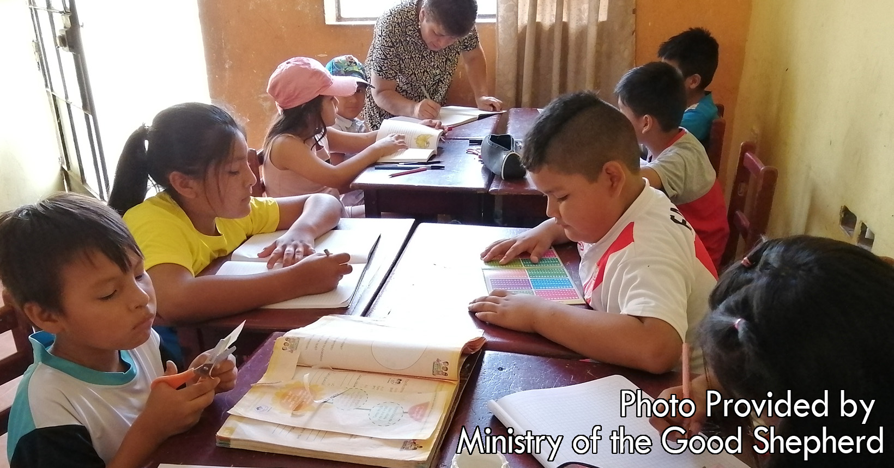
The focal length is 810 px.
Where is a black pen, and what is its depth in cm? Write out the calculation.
Location: (411, 167)
Edges: (373, 167), (444, 166)
Span in pixels = sqrt((444 - 373)^2 + (167 - 166)^2) = 71 px
Physical span: about 18.0 cm
Depth = focal length * physical span / span in pixels = 810 * 18.0 / 71 = 205.4 cm
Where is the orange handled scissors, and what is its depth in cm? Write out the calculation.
Location: (206, 366)
Edges: (153, 388), (244, 324)
Span in pixels = sqrt((244 - 153)^2 + (388 - 324)^2) = 111 px
Physical span: about 14.8 cm
Depth = focal length * physical span / span in pixels = 810 * 14.8 / 111 = 108.0 cm
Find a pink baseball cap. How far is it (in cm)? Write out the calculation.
Location: (306, 83)
Edges: (267, 84), (356, 81)
Span in pixels = sqrt((356 - 267)^2 + (84 - 81)^2) = 89 px
Physical span: about 22.7 cm
Depth = focal length * physical span / span in pixels = 810 * 22.7 / 89 = 206.6 cm
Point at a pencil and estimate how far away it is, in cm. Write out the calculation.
Location: (686, 371)
Edges: (686, 343), (686, 397)
Span in pixels = 397 - 343 = 54 px
Physical span: about 7.1 cm
Depth = focal length * physical span / span in pixels = 810 * 7.1 / 54 = 106.5 cm
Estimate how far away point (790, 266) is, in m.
0.88
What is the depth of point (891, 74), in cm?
149.9
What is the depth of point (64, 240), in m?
1.08
